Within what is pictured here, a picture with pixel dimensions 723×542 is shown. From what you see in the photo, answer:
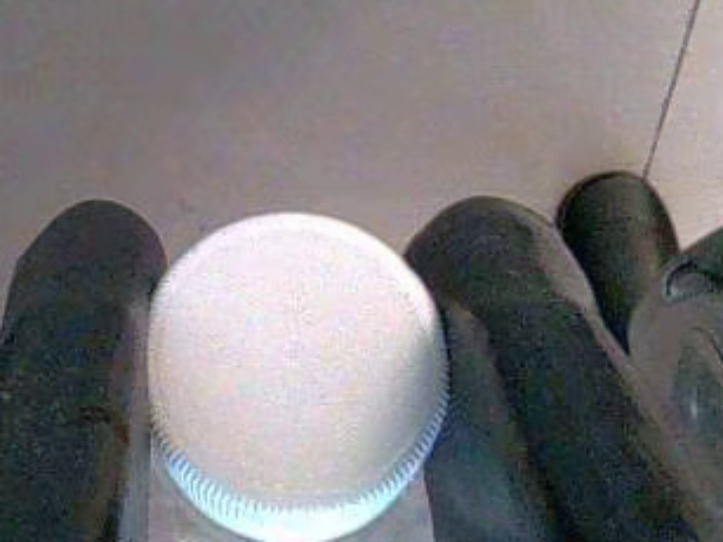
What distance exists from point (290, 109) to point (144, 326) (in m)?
0.571

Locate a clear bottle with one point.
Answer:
[297, 382]

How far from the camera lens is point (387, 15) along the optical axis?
2.053 ft

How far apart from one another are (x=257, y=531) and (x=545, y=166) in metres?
0.576

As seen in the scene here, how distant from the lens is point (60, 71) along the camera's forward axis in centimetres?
64.7

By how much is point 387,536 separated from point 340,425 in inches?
0.86

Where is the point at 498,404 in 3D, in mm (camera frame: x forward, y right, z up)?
(77, 10, -10)

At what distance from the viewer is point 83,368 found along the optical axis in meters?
0.073

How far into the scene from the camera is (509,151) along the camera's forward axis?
639 mm

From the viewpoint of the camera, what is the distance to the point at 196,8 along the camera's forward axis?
63.3 centimetres

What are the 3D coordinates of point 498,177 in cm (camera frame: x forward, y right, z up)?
(64.1, 8.6, 6.1)

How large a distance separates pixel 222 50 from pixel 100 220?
561 mm

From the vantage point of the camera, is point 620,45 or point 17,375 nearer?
point 17,375

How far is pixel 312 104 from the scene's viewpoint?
0.639 m

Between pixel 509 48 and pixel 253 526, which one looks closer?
pixel 253 526

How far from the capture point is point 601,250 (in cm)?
60.1

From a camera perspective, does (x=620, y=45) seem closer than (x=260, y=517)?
No

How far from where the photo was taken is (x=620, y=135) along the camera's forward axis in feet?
2.083
